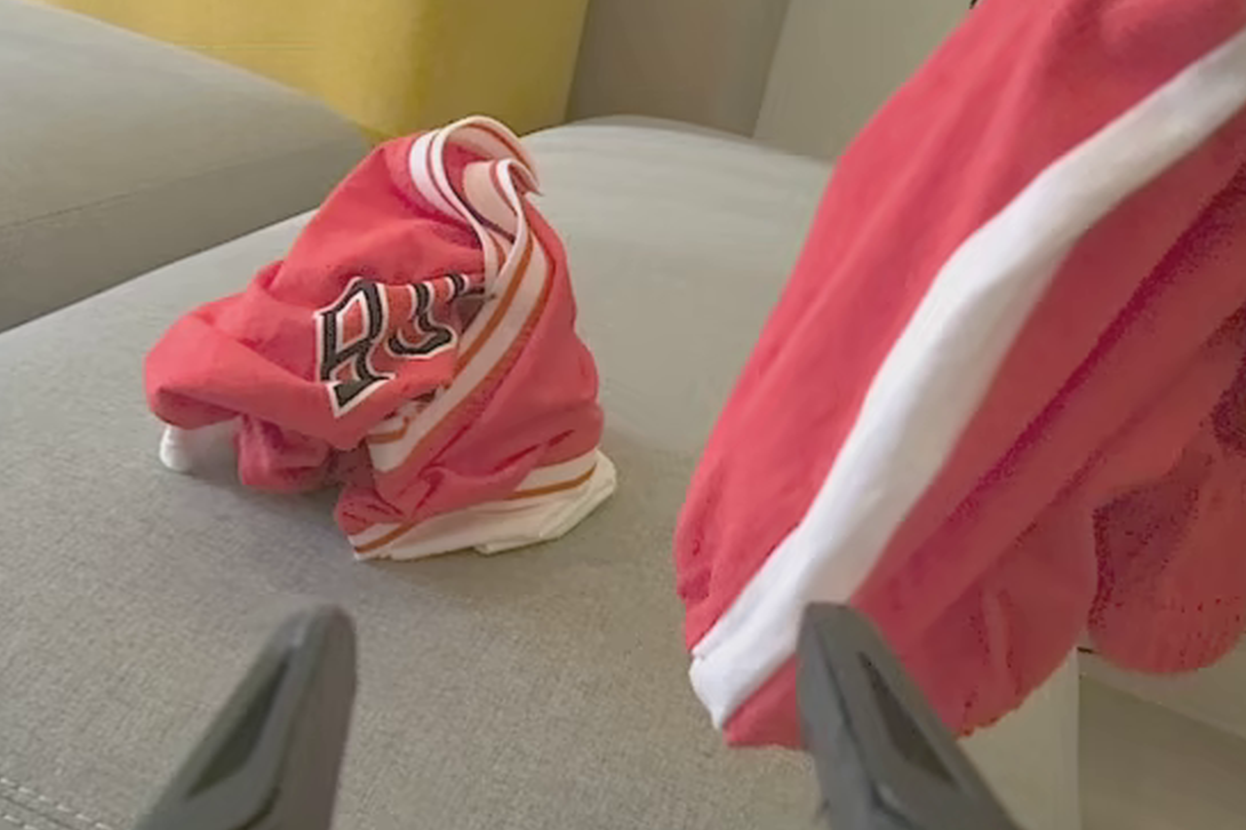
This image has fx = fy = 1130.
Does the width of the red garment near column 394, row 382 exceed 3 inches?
yep
